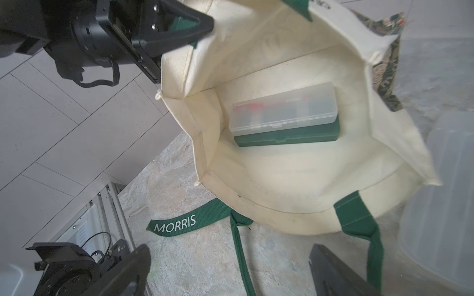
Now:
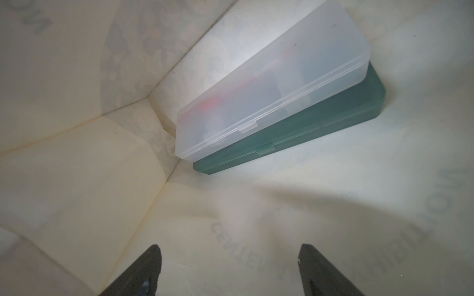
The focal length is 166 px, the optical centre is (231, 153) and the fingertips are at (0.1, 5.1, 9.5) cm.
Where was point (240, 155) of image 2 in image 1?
[265, 139]
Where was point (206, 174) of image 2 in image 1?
[238, 145]
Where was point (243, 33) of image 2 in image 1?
[286, 77]
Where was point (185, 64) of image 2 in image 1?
[246, 78]
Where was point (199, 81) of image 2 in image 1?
[251, 91]
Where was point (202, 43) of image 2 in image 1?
[261, 72]
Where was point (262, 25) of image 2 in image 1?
[296, 77]
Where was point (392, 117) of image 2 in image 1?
[340, 142]
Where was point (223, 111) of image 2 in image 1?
[264, 113]
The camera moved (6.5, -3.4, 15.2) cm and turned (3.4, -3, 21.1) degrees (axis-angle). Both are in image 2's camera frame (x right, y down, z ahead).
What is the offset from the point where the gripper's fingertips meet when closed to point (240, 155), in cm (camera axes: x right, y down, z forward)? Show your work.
Match in image 1: (265, 139)
Lens distortion: small
Without the rotation = (265, 139) rotated by (-3.4, 3, -21.1) degrees = (268, 136)
Parallax in x = 268 - 240 = 28 px
Pixels from centre = 268 - 231 = 37 px
Depth = (focal length × move right - pixels from centre × move ahead) / parallax = (166 × 6.5 - 37 × 15.2) / 28 = (1079 - 562.4) / 28 = 516.6 / 28 = 18.4 cm
Right of the camera = (x - centre x) × depth / focal length = (240 - 231) × 18.4 / 166 = 1.0 cm
Down from the camera = (y - centre y) × depth / focal length = (155 - 153) × 18.4 / 166 = 0.2 cm
Offset = (right, down, depth) - fingertips = (1.0, 0.2, 18.4) - (0.1, 5.1, 9.5) = (0.9, -4.9, 8.9) cm
If I closed now, would that point be between the fingertips? no
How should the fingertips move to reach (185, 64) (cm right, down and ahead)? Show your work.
Match in image 1: (246, 78)
Lens distortion: small, but non-square pixels can throw off triangulation
Estimated depth ≈ 22.2 cm
Right of the camera ≈ -6.2 cm
Down from the camera ≈ -11.2 cm
Offset = (right, down, depth) - fingertips = (-6.2, -11.2, 22.2) - (0.1, 5.1, 9.5) = (-6.3, -16.3, 12.7) cm
If I closed now, would that point be between the fingertips? no
